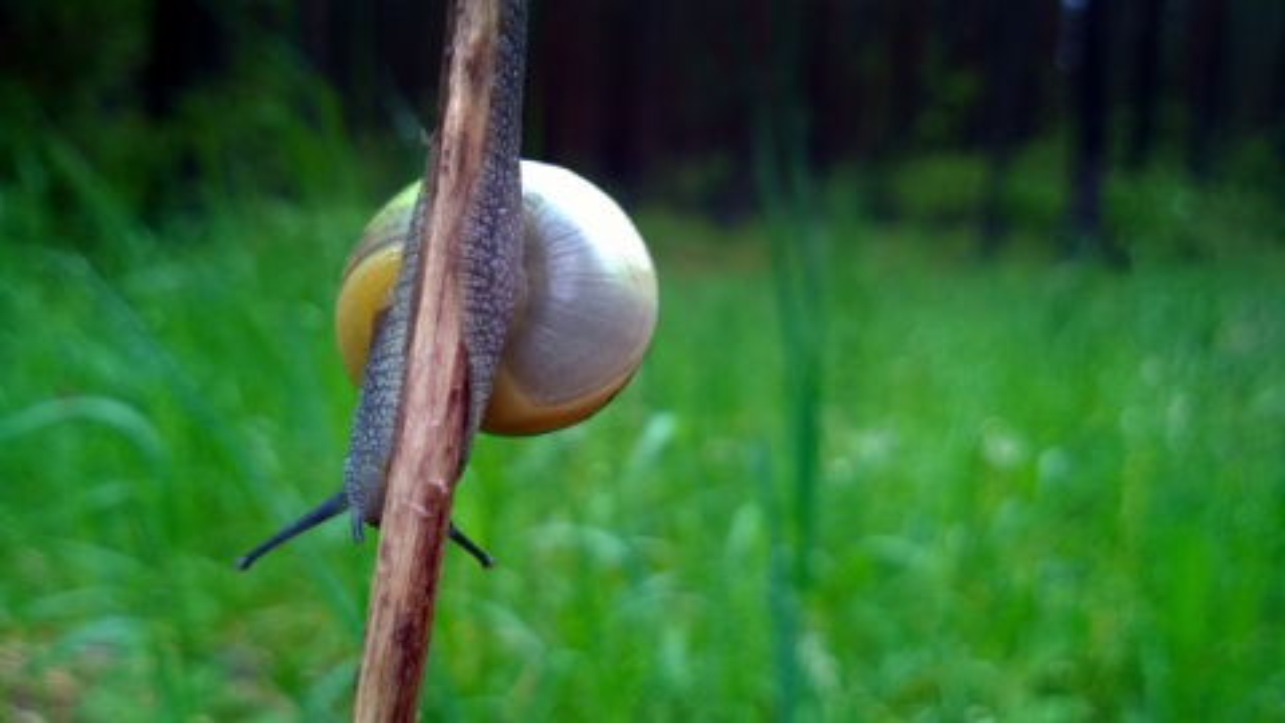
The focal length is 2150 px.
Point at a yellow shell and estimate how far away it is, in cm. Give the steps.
Position in the image: (555, 306)
Endpoints: (344, 285), (654, 311)
Apparent span = √((654 - 344)² + (311 - 285)²) = 311 px
Real span ≈ 2.1 cm
Distance = focal length · real span / apparent span = 2150 · 2.1 / 311 = 14.5 cm
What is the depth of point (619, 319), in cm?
14.5
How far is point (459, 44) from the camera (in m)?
0.127
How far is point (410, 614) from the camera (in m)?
0.121
